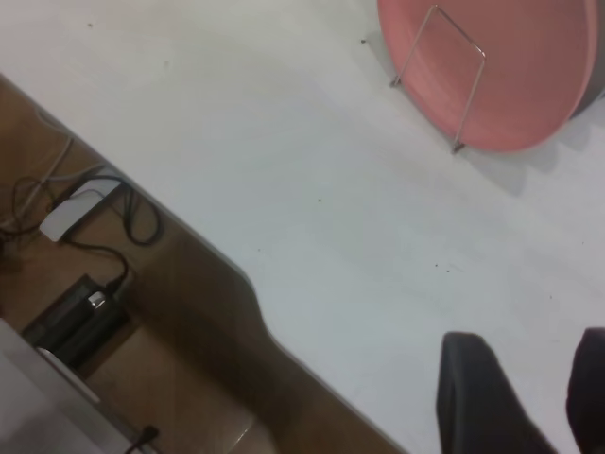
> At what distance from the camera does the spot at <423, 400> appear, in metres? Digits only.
0.40
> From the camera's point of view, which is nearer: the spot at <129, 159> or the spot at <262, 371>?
spot at <129, 159>
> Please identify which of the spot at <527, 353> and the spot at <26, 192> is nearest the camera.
spot at <527, 353>
